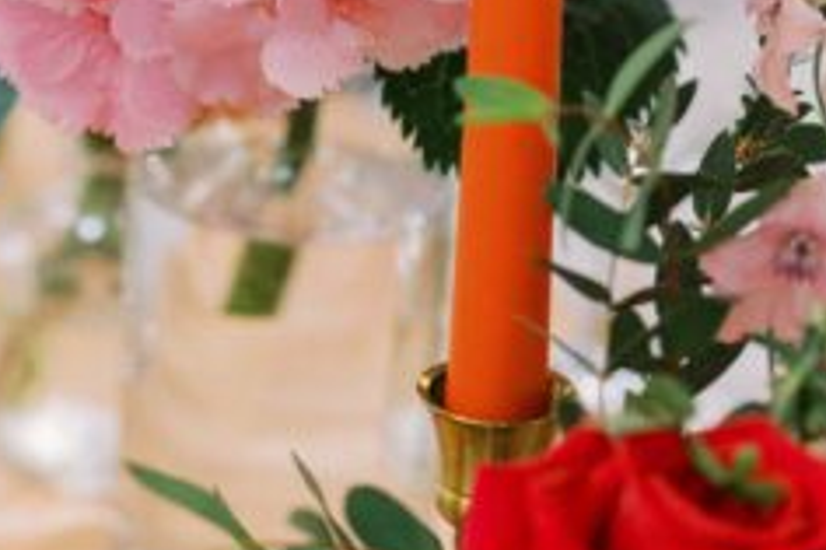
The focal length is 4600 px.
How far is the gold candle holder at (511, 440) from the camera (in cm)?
92.2
